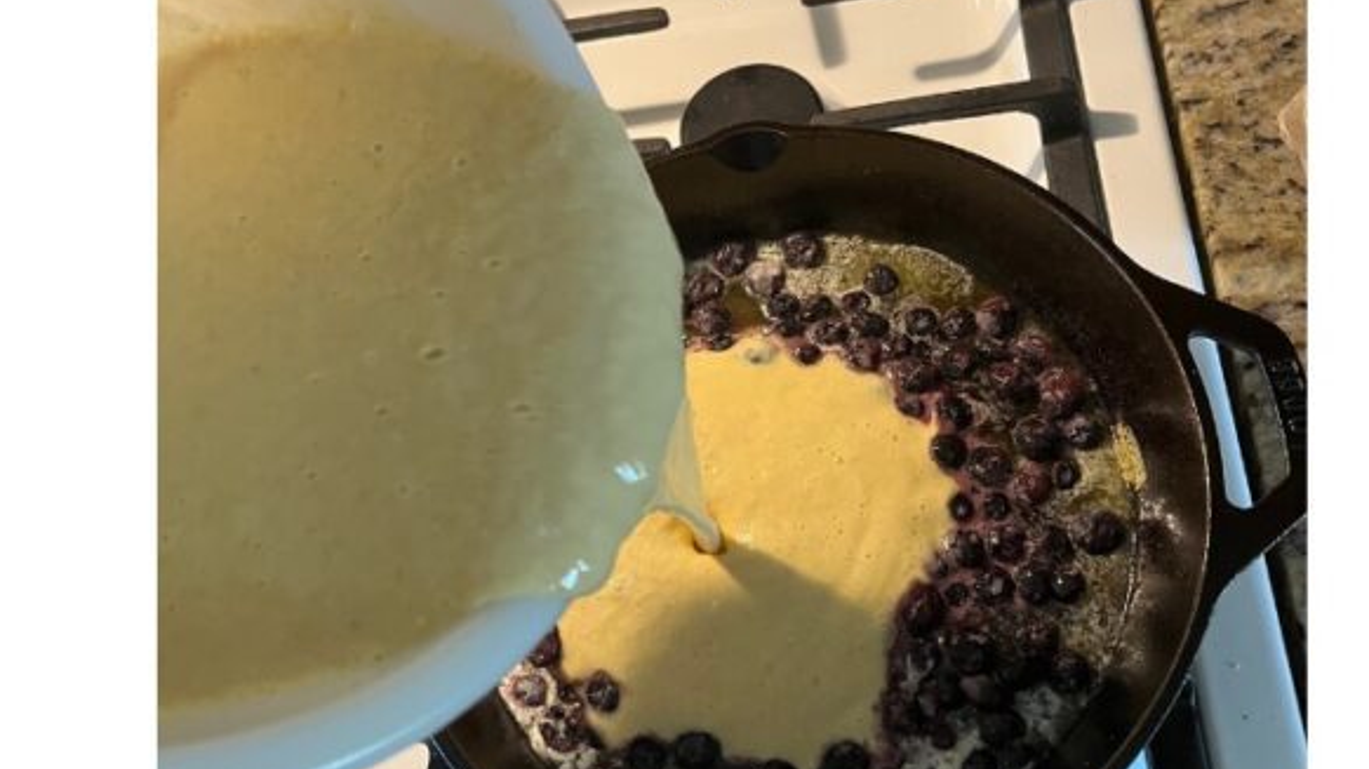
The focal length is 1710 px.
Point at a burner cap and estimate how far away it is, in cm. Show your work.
Position in the image: (749, 102)
Edge pixels: (683, 116), (812, 90)
Apparent size = sqrt((812 - 683)^2 + (116 - 90)^2) = 132 px
Actual size ≈ 6.3 cm
Distance = focal length * actual size / apparent size = 1710 * 6.3 / 132 = 81.6 cm
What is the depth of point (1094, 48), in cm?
78.3
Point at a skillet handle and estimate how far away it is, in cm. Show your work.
Position in the image: (1292, 424)
Edge pixels: (1217, 302), (1266, 551)
Apparent size = sqrt((1266 - 1217)^2 + (551 - 302)^2) = 254 px
Actual size ≈ 9.0 cm
Distance = focal length * actual size / apparent size = 1710 * 9.0 / 254 = 60.6 cm
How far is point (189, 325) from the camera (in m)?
0.453
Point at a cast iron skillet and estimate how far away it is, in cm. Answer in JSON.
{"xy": [1134, 393], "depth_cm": 68.9}
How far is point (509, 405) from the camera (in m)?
0.450
